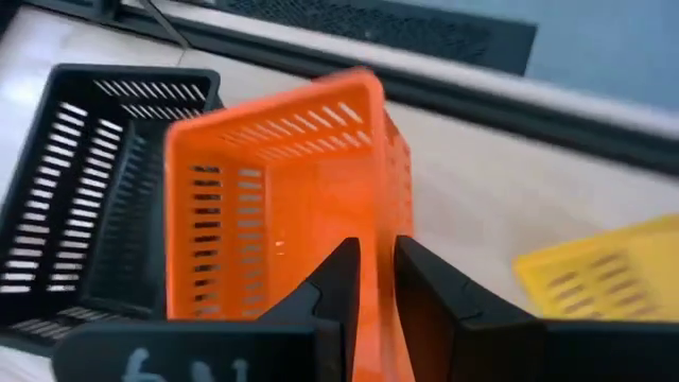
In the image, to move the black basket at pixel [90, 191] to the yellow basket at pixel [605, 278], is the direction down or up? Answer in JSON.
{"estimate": "down"}
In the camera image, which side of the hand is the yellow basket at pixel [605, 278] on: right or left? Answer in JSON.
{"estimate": "right"}
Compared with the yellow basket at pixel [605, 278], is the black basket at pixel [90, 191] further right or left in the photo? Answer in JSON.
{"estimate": "left"}
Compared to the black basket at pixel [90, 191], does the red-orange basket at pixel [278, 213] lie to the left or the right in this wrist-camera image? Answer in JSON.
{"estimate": "right"}
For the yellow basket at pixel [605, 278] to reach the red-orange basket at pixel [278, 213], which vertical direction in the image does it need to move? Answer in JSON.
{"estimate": "up"}
